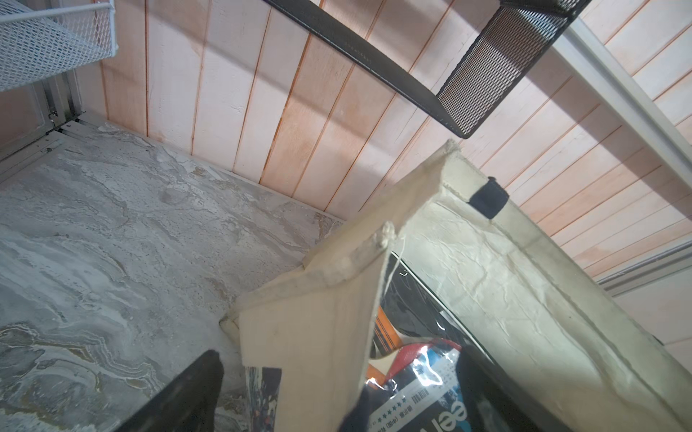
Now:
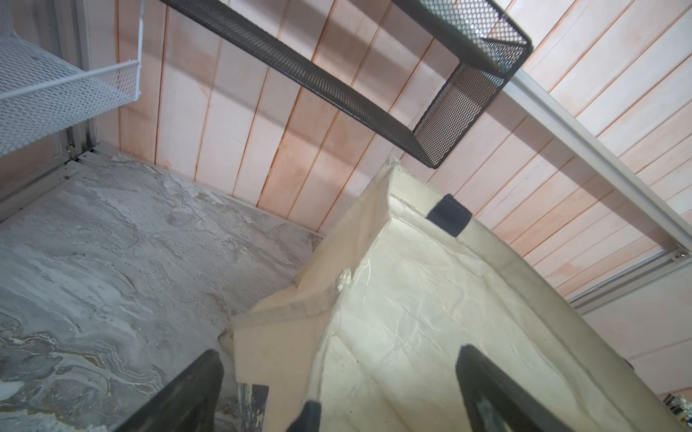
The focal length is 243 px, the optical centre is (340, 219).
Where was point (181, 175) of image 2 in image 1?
[176, 148]
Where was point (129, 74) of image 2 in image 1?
[102, 21]
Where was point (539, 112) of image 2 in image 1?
[589, 71]
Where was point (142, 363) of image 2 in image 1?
[134, 355]
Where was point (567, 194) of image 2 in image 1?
[605, 171]
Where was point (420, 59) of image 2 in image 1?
[448, 6]
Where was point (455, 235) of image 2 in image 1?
[490, 218]
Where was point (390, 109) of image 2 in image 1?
[411, 69]
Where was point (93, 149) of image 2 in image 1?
[78, 118]
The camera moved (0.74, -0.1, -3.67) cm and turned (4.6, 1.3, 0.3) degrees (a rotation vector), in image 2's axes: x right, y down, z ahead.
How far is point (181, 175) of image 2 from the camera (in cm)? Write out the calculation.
Same point in image 1: (176, 148)
Lens distortion: small
Corrected for the turn = (176, 148) rotated by (-4.6, -1.3, -0.3) degrees = (171, 169)
Parallax in x = 171 − 181 = -10 px
Pixels from centre = 171 − 340 = -169 px
Depth = (focal length × move right − pixels from centre × move ahead) ÷ parallax = (243 × 0.74 − (-169) × (-3.67)) ÷ (-10) = (179.82 − 620.23) ÷ (-10) = -440.41 ÷ (-10) = 44.0 cm
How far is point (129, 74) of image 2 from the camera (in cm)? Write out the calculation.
Same point in image 1: (102, 21)
Lens distortion: small, but non-square pixels can throw off triangulation
Depth ≈ 26.1 cm
